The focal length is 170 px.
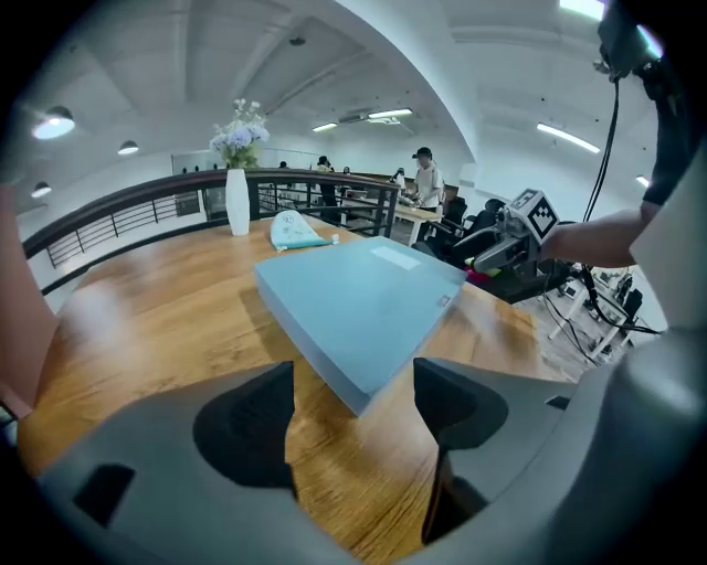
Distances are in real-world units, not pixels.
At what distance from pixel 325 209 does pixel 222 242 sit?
0.751 m

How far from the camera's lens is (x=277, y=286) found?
0.628ft

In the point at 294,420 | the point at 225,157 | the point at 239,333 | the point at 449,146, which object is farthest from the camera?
the point at 449,146

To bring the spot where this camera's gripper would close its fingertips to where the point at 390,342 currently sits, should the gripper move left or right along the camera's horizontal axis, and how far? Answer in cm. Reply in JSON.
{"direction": "right", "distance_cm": 2.4}

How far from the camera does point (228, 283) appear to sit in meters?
0.271

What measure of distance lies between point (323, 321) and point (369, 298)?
2.52 inches

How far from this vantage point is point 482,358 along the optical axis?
0.644 feet

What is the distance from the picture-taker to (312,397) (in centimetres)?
14.2

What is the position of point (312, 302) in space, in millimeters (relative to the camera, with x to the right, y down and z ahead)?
(-46, 23, 175)

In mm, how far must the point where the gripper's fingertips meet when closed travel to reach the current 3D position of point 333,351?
31

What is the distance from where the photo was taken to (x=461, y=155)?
3.435 m

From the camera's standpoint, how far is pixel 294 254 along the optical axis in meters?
0.271

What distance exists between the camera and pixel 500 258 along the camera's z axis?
216 millimetres

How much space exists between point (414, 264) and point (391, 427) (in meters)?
0.251

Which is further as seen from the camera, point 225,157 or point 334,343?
point 225,157

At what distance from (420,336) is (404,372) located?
0.061 m

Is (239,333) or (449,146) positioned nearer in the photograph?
(239,333)

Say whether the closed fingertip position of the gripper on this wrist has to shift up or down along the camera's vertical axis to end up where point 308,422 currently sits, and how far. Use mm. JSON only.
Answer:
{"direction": "down", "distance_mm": 74}

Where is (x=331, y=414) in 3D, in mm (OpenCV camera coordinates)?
(-21, 124, 131)

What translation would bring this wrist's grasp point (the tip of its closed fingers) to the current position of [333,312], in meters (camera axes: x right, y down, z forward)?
(-0.030, -0.022, 0.056)

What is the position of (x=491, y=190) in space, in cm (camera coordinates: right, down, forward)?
(341.5, -229.3, 319.3)

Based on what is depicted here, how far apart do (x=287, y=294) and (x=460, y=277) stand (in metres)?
0.283

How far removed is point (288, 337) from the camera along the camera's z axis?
0.199m

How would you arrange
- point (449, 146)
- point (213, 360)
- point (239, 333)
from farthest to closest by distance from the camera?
1. point (449, 146)
2. point (239, 333)
3. point (213, 360)

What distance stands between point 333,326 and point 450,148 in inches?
225.15

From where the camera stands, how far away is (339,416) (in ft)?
0.426

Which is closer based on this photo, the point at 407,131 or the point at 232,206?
the point at 232,206
